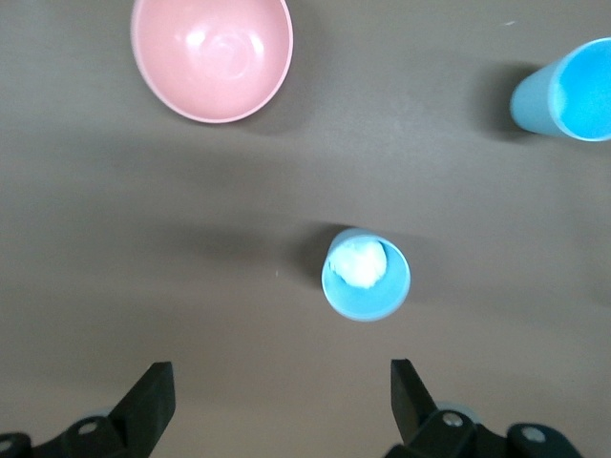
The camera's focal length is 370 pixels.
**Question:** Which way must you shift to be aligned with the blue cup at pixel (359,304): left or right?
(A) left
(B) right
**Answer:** B

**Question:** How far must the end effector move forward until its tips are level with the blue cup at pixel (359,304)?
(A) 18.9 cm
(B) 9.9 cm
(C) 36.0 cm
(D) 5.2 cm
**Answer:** A

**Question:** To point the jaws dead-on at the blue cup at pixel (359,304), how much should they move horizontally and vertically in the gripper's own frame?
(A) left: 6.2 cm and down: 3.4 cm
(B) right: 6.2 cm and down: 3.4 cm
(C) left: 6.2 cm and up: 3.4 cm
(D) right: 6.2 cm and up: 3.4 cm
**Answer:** B

